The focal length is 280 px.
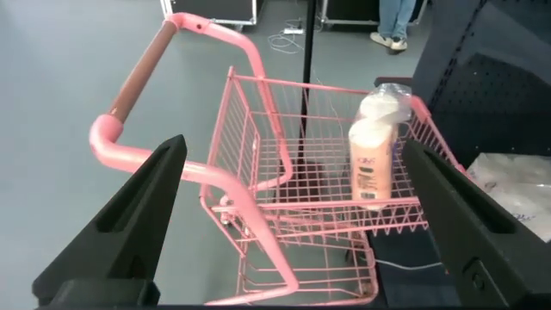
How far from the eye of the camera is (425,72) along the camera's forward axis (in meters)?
0.690

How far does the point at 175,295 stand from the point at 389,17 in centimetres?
238.6

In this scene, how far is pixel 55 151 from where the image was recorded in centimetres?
153.2

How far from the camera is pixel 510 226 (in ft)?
0.259

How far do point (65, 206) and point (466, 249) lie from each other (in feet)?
5.334

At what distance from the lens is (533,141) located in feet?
2.542

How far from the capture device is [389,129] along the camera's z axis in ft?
1.626

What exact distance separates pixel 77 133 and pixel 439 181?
6.428ft

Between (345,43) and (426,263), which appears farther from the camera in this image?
(345,43)

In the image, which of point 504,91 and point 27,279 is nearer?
point 504,91

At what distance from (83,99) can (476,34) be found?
6.869 ft

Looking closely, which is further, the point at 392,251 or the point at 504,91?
the point at 392,251

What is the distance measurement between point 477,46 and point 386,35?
2028 millimetres

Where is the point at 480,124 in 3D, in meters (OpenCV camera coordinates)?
(0.539, -0.093, 0.735)

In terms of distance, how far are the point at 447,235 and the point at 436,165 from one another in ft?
0.097

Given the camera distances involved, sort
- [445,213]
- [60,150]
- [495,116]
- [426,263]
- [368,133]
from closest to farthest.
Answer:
[445,213] < [368,133] < [495,116] < [426,263] < [60,150]

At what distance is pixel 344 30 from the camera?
8.270ft

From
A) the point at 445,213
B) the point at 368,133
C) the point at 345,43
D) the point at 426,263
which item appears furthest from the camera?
the point at 345,43

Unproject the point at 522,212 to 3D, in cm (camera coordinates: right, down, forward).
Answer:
(47.1, 9.9, 53.5)

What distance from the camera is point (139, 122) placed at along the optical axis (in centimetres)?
170.8

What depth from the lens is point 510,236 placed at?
0.246 feet

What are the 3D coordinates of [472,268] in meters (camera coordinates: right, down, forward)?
(0.056, 0.031, 0.080)

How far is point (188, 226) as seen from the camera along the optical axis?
118.8cm
